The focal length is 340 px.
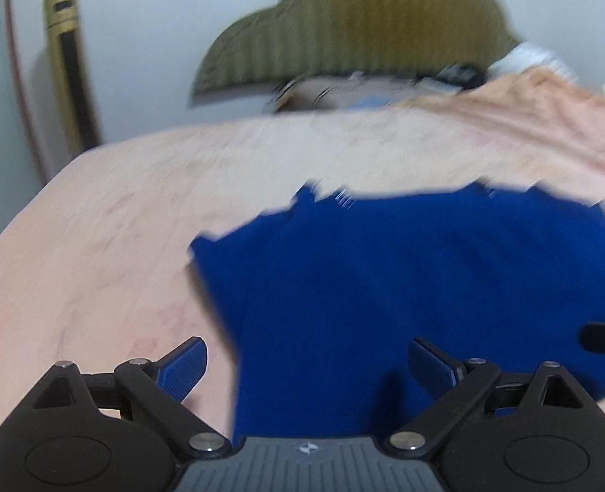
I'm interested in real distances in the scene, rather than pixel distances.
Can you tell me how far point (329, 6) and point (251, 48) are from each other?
0.384 meters

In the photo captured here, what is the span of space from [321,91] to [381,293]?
103.2 cm

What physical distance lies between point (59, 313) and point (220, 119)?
4.166ft

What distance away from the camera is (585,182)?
1.296ft

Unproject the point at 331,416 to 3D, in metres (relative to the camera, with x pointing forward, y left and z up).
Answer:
(0.159, -0.015, -0.086)

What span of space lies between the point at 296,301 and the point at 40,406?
169 millimetres

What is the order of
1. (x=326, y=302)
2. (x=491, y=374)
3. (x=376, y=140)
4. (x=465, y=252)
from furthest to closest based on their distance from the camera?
1. (x=376, y=140)
2. (x=465, y=252)
3. (x=326, y=302)
4. (x=491, y=374)

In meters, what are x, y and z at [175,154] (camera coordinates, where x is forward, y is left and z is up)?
(0.525, 0.209, 0.151)

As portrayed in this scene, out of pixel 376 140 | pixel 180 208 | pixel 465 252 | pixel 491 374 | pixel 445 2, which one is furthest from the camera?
pixel 445 2

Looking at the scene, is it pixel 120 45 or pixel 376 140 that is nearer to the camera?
pixel 376 140

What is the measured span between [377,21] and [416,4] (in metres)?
0.248

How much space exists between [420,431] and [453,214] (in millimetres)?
303

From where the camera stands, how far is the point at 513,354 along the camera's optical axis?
18.4cm

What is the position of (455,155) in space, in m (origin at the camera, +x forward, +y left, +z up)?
(0.474, -0.232, 0.140)

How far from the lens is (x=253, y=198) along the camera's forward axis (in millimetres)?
376

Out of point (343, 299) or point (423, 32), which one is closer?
point (343, 299)

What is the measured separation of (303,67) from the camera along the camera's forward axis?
1.322 m

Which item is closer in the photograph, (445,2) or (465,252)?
(465,252)

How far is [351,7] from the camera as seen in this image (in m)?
1.221

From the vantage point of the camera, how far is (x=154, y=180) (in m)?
0.442

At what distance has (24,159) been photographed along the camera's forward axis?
3.285 feet

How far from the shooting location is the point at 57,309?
0.784ft

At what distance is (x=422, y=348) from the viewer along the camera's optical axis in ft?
0.393
